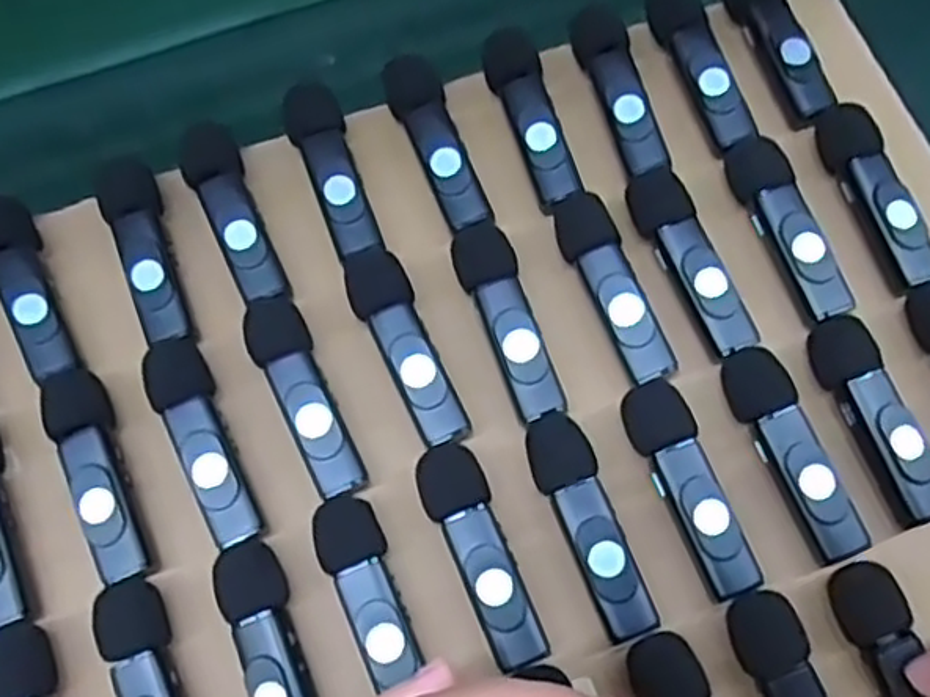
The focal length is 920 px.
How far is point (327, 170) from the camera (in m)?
0.294
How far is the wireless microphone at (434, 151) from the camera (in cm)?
30.2
